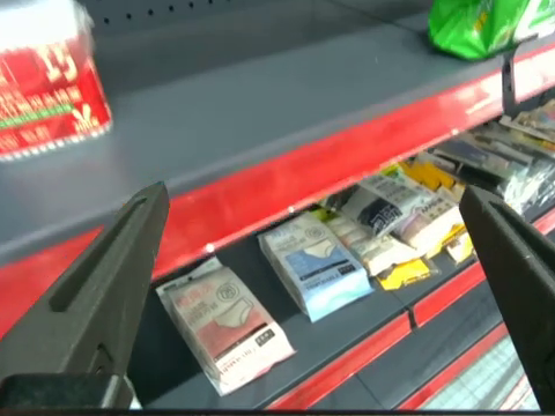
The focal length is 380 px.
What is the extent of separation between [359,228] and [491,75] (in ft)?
1.32

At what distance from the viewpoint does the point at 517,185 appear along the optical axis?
2.504 feet

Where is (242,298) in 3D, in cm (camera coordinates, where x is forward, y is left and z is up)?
(61.6, 5.7, -14.7)

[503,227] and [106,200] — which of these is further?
[106,200]

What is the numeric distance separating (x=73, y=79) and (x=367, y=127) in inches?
8.05

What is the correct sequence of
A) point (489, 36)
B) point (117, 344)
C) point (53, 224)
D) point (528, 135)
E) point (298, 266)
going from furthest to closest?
1. point (528, 135)
2. point (298, 266)
3. point (489, 36)
4. point (53, 224)
5. point (117, 344)

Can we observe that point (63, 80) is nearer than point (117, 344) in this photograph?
No

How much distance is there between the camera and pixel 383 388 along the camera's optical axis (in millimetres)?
904

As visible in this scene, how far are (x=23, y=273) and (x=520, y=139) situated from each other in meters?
1.04

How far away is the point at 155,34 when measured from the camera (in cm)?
46.8

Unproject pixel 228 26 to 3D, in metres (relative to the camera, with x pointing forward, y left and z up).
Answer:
(0.478, 0.061, 0.226)

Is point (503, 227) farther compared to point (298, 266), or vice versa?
point (298, 266)

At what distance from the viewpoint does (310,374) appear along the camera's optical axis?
562 mm

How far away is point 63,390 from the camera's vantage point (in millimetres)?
63

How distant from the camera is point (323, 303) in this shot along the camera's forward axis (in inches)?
24.06

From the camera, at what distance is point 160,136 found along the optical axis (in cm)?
27.4

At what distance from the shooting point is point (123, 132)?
0.28 meters

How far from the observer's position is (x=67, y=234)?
0.701ft

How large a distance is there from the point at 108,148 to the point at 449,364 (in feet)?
3.16

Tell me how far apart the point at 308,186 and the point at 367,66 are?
0.15m

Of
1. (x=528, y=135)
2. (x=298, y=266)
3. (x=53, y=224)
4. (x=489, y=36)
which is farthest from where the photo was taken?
(x=528, y=135)

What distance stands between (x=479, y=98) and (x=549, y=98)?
96.9 centimetres

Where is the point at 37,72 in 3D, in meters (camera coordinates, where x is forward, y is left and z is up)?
(0.238, 0.147, 0.083)
